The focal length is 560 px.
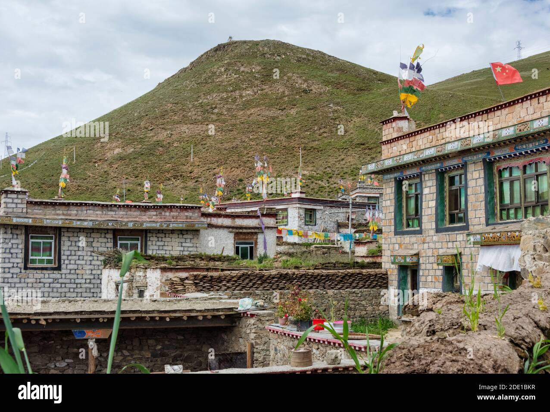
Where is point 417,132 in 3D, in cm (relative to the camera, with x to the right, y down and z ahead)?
(524, -270, 2058)

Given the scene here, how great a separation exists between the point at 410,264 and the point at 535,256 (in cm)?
978

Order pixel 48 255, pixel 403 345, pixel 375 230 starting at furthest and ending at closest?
pixel 375 230, pixel 48 255, pixel 403 345

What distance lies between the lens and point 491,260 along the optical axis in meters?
16.5

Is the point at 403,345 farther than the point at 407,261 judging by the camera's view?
No

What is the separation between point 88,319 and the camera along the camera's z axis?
13.6 m

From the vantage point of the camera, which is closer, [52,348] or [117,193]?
[52,348]

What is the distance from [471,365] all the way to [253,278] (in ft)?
48.3

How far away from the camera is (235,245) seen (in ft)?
92.4

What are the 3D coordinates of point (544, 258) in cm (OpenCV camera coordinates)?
(530, 103, 1096)

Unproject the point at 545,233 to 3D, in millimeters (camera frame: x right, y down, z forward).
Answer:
(5577, 560, 11498)

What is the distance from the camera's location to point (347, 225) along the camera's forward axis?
43.0m

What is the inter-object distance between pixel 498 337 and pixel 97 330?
10558 millimetres

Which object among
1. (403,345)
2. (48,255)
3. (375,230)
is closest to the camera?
(403,345)

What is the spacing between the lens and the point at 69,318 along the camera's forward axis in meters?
13.3

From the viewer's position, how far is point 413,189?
21.0 m

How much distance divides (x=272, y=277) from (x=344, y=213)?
82.3 feet

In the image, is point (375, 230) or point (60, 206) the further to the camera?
point (375, 230)

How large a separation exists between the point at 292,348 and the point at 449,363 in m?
8.33

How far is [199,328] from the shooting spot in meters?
15.4

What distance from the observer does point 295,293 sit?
15350mm

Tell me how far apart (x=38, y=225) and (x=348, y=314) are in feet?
46.6

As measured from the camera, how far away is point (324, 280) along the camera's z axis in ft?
70.3
